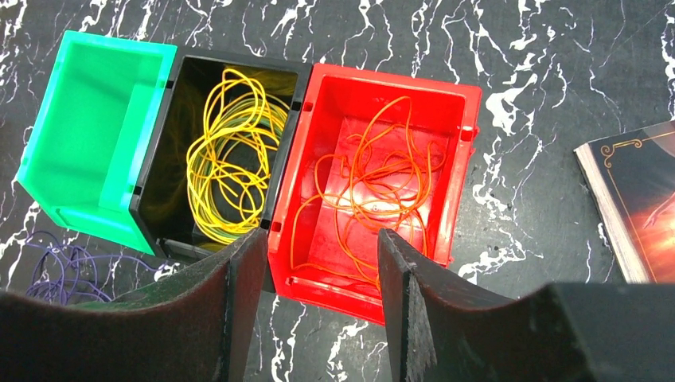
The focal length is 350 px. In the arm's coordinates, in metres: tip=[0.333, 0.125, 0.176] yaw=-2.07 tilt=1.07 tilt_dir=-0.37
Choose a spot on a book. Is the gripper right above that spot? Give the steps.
Book: at (626, 161)
Where the gripper would land: (370, 246)
Offset right in the picture ≈ 0.199 m
Offset up in the picture ≈ 0.059 m
Picture right, in the arm's axes = (cos(yaw), sin(yaw)) = (cos(-2.07), sin(-2.07)) = (-0.479, -0.878)
Picture up, in the arm's axes = (-sin(yaw), cos(yaw)) = (0.878, -0.479)
Move = offset right · picture right + offset up · picture up = 0.199 · (-0.479, -0.878) + 0.059 · (0.878, -0.479) = (-0.044, -0.203) m
Target = tip + move = (0.333, 0.125) + (-0.044, -0.203) = (0.289, -0.078) m
Distance to move = √((-0.044)² + (-0.203)²) = 0.208 m
Lined up (within 0.02 m)? 0.208 ≥ 0.02, so no
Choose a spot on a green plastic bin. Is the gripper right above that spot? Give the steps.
Green plastic bin: at (95, 123)
Where the gripper would land: (370, 246)
Offset right in the picture ≈ -0.269 m
Offset up in the picture ≈ 0.126 m
Picture right, in the arm's axes = (cos(yaw), sin(yaw)) = (cos(-2.07), sin(-2.07)) = (-0.479, -0.878)
Picture up, in the arm's axes = (-sin(yaw), cos(yaw)) = (0.878, -0.479)
Move = offset right · picture right + offset up · picture up = -0.269 · (-0.479, -0.878) + 0.126 · (0.878, -0.479) = (0.239, 0.176) m
Target = tip + move = (0.333, 0.125) + (0.239, 0.176) = (0.572, 0.301) m
Distance to move = √(0.239² + 0.176²) = 0.297 m
Lined up (within 0.02 m)? 0.297 ≥ 0.02, so no
